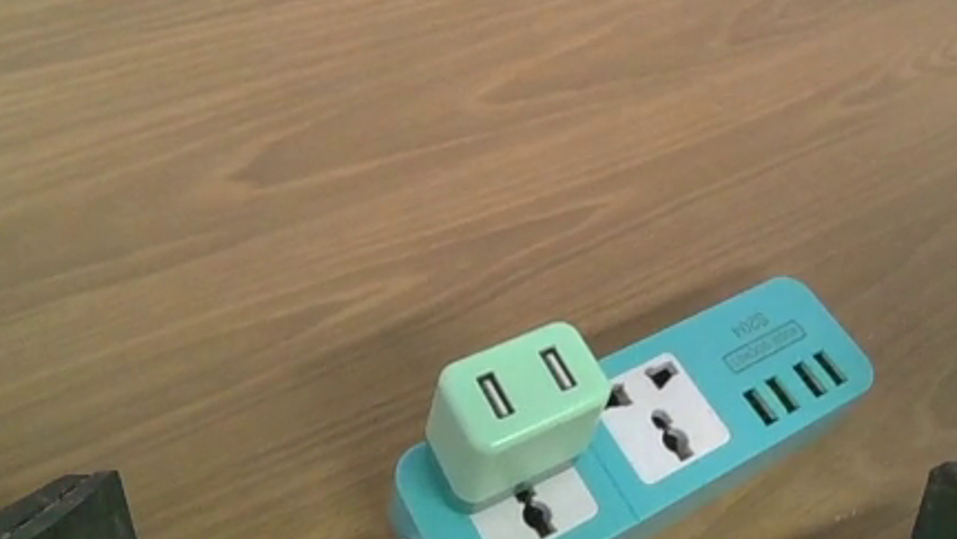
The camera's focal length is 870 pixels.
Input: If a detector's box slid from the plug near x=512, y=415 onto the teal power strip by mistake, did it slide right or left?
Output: right
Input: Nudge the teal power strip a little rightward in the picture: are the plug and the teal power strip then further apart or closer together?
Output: further apart
